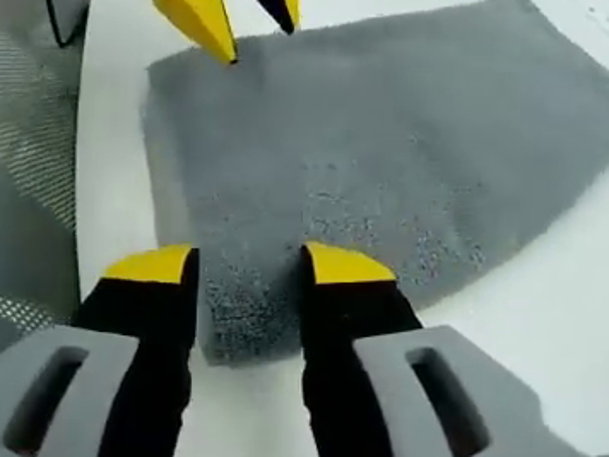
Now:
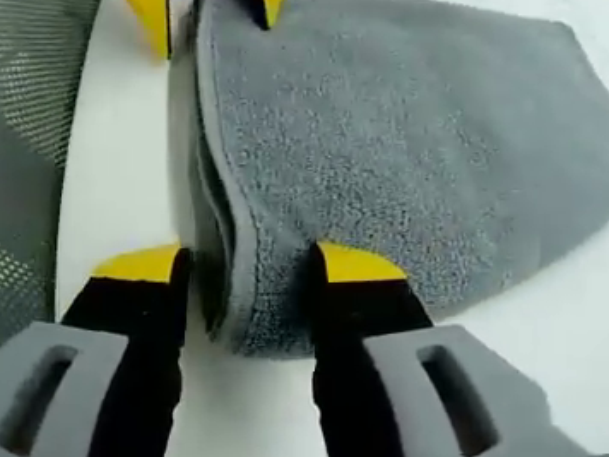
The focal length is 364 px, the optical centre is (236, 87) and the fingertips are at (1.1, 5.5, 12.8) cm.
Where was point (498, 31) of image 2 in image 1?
[454, 23]
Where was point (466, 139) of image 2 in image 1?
[425, 138]
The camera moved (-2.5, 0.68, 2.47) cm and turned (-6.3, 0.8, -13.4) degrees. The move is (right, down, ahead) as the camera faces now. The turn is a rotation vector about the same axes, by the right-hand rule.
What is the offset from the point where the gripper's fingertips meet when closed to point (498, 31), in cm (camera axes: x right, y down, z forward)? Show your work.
Match in image 1: (454, 23)
Lens distortion: too large to triangulate
Depth: about 20.1 cm
Right of the camera: about 18.0 cm
Down from the camera: about -3.8 cm
Offset = (right, down, depth) - fingertips = (18.0, -3.8, 20.1) - (1.1, 5.5, 12.8) = (16.9, -9.3, 7.3) cm
Between the fingers? no
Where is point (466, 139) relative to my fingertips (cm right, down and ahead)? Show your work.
Match in image 1: (425, 138)
Lens distortion: too large to triangulate
Depth: about 15.4 cm
Right of the camera: about 11.4 cm
Down from the camera: about 2.6 cm
Offset = (right, down, depth) - fingertips = (11.4, 2.6, 15.4) - (1.1, 5.5, 12.8) = (10.3, -2.9, 2.6) cm
Between the fingers? no
